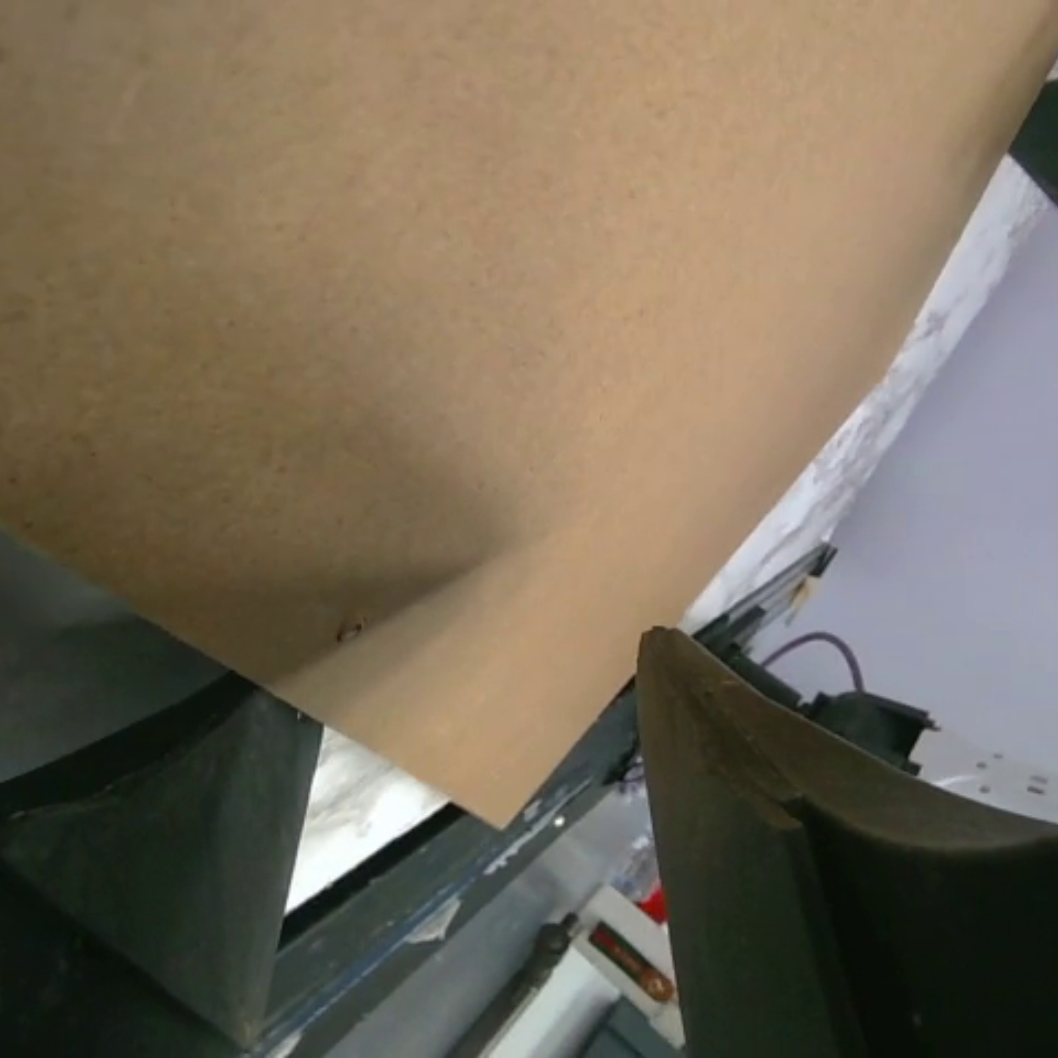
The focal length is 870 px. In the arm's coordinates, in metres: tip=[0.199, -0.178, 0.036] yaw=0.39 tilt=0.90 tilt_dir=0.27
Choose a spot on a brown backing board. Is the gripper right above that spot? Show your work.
Brown backing board: at (433, 325)
Spot straight below the gripper: (410, 591)
Offset right in the picture ≈ 0.011 m
Offset up in the picture ≈ 0.057 m
Picture right, in the arm's axes = (cos(yaw), sin(yaw)) = (cos(0.39), sin(0.39)) = (0.925, 0.380)
Picture up, in the arm's axes = (-sin(yaw), cos(yaw)) = (-0.380, 0.925)
Move = offset right × picture right + offset up × picture up = 0.011 × (0.925, 0.380) + 0.057 × (-0.380, 0.925) = (-0.011, 0.057) m
New position = tip + move = (0.199, -0.178) + (-0.011, 0.057) = (0.188, -0.121) m
Length of the move = √((-0.011)² + 0.057²) = 0.058 m
Lined up (within 0.02 m)? 0.058 ≥ 0.02, so no
